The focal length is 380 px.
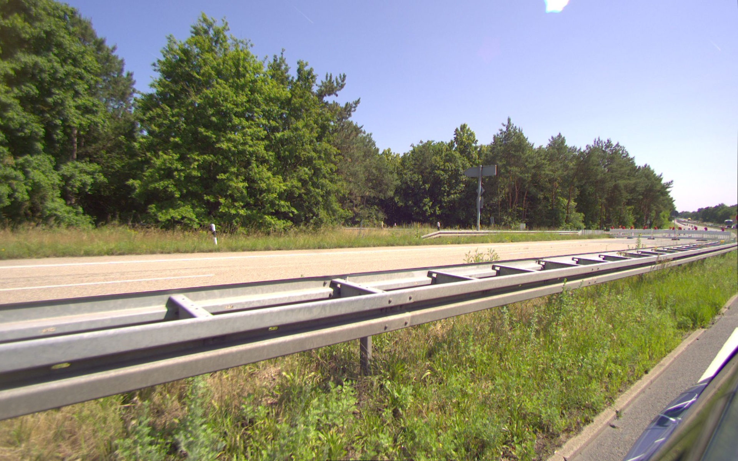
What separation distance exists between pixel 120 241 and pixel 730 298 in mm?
16222

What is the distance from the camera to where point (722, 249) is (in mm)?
13243

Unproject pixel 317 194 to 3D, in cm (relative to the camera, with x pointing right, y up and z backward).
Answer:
(-269, 177, -2193)

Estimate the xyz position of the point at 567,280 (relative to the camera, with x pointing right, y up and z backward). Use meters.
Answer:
(2.63, -0.67, -4.93)

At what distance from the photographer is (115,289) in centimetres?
585

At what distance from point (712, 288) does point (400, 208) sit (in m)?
51.9

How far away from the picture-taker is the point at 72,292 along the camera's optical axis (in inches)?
217

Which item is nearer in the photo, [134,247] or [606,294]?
[606,294]

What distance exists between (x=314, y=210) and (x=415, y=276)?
49.7ft

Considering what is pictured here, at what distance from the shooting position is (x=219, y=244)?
1421 centimetres

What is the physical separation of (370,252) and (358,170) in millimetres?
32859

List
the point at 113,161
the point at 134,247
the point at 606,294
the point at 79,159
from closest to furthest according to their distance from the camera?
the point at 606,294, the point at 134,247, the point at 79,159, the point at 113,161

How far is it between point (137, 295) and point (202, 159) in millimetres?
14348

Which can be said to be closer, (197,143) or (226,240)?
(226,240)

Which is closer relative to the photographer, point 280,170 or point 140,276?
point 140,276

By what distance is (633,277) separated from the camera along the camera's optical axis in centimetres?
762

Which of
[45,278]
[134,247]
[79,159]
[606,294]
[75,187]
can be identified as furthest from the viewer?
[79,159]

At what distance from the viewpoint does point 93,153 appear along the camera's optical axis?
22577mm

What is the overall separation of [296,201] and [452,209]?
1610 inches

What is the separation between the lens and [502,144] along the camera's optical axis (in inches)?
2124

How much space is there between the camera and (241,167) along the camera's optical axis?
2232 centimetres

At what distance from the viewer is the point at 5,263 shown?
920 centimetres

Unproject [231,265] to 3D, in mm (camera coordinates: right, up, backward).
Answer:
(-3280, -940, -9424)
